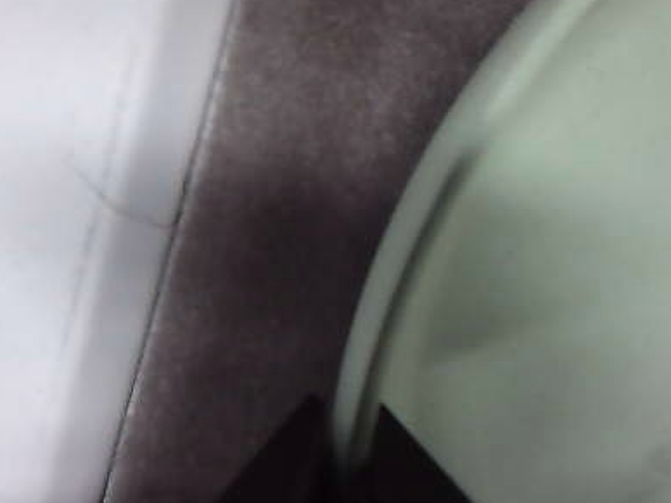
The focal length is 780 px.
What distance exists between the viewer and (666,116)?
143 millimetres

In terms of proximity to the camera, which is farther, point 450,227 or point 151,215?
point 151,215

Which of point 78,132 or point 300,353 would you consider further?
point 300,353

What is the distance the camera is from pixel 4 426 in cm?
16.1

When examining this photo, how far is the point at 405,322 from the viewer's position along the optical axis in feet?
0.428

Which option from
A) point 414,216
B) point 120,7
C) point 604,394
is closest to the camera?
point 414,216

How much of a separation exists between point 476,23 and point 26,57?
0.091 m

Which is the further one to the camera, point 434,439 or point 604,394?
point 604,394

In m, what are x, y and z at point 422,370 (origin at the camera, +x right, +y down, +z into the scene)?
(0.016, 0.021, 0.140)

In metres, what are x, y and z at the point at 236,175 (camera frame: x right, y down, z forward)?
(-0.021, -0.016, 0.161)

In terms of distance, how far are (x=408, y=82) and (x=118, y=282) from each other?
0.243ft

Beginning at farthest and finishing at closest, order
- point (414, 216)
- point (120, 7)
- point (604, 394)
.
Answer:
point (604, 394), point (120, 7), point (414, 216)

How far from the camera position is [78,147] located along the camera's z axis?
0.493 ft

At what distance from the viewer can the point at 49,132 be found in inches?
5.80

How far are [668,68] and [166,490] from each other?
13.6 cm

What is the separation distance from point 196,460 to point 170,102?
0.080 metres

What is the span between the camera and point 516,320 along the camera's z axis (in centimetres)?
15.0

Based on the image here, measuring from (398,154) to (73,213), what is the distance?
6.9 cm

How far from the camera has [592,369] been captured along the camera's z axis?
164 millimetres

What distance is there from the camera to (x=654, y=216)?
0.154 m

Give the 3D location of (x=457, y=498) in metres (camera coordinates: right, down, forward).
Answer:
(0.014, 0.028, 0.089)

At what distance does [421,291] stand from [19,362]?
84 millimetres

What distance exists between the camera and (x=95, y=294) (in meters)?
0.160
